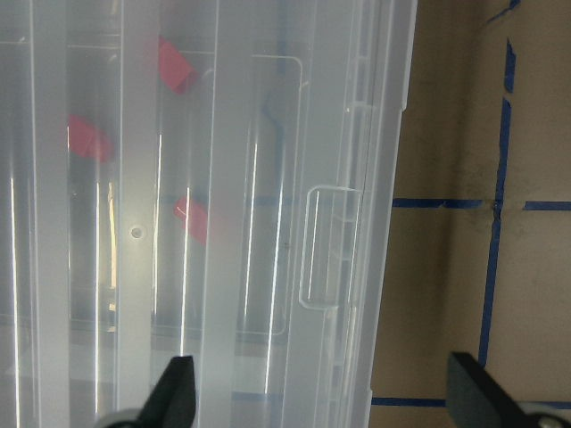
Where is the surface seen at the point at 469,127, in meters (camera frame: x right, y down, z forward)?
(0.191, -0.089, 0.440)

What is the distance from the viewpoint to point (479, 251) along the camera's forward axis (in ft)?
1.510

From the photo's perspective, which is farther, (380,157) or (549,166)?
(549,166)

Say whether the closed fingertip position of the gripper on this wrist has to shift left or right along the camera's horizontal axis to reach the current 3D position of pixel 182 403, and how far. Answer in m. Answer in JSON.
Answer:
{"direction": "left", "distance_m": 0.045}

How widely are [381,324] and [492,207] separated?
17.9 cm

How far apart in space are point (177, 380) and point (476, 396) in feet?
0.295

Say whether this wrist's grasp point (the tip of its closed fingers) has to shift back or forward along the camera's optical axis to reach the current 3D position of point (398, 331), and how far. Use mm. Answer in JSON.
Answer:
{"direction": "forward", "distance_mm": 317}

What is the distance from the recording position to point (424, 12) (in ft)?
1.392

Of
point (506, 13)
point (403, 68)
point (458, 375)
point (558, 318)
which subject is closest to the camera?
point (458, 375)

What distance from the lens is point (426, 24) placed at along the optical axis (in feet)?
1.397

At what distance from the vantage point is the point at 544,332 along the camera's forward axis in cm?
47.2

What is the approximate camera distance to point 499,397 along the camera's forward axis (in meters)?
0.114

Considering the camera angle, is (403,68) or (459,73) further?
(459,73)

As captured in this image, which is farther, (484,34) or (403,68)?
(484,34)

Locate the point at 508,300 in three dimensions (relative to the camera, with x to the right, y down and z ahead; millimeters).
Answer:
(247, 101, 468)

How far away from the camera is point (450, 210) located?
1.490ft

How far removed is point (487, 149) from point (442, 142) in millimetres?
49

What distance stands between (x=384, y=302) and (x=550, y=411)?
0.776ft

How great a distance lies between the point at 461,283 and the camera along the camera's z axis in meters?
0.466

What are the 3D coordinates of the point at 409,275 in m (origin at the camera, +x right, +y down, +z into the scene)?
(0.134, 0.072, 0.466)

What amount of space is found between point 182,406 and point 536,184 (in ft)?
1.468

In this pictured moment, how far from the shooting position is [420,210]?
45.5 centimetres

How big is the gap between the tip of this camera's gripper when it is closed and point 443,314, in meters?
0.357

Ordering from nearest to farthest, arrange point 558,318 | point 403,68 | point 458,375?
point 458,375 → point 403,68 → point 558,318

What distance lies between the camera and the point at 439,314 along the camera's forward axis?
472 mm

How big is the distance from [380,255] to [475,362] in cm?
14.2

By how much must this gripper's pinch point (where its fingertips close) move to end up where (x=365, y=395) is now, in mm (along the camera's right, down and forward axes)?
(43, 73, 137)
